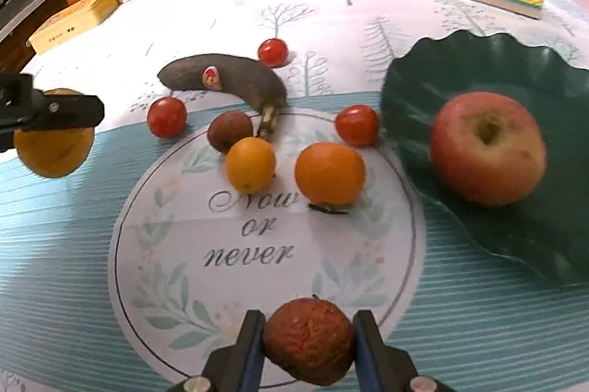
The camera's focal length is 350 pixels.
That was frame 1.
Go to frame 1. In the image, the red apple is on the right.
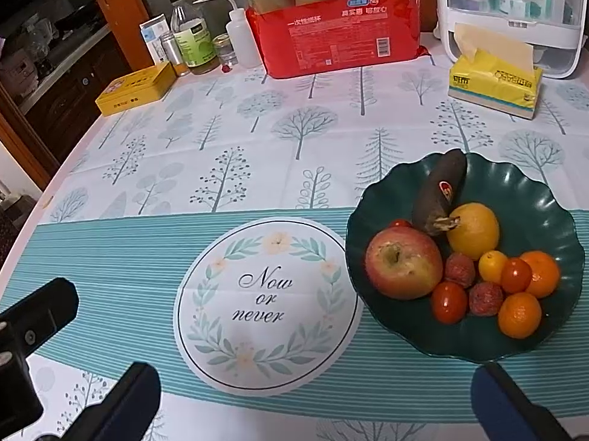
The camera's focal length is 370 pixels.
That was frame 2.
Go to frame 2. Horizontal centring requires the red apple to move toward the left.
